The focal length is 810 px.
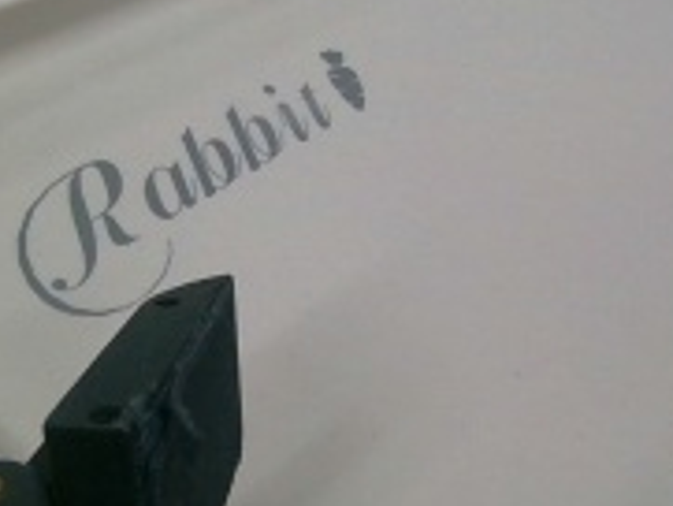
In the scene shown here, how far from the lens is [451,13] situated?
9.57 inches

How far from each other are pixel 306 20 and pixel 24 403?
0.415 feet

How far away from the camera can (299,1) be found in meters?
0.225

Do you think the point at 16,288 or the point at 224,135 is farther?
the point at 224,135

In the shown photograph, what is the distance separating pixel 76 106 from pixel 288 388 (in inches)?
3.10

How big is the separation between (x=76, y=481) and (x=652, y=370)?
0.506ft

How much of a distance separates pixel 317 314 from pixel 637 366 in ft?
0.260

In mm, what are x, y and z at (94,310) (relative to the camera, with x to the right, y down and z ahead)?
(-46, 11, 157)

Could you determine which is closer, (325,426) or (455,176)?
(325,426)

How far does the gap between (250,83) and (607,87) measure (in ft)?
0.369

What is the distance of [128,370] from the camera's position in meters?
0.081

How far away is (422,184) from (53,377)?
98mm

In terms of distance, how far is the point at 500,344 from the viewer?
18.0cm

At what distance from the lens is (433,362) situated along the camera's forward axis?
0.172 m

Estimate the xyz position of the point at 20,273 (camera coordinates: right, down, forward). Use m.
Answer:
(-0.060, 0.004, 0.157)

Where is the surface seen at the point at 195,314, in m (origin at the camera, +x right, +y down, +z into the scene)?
(-0.016, 0.007, 0.092)

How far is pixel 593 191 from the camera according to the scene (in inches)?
8.58

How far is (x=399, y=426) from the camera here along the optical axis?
16.1 centimetres

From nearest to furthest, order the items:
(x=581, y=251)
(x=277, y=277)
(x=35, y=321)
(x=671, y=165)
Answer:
(x=35, y=321) < (x=277, y=277) < (x=581, y=251) < (x=671, y=165)

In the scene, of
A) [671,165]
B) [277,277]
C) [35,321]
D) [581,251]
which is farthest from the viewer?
[671,165]

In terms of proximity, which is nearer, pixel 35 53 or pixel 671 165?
pixel 35 53

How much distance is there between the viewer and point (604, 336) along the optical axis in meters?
0.190

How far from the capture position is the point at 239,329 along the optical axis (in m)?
0.164
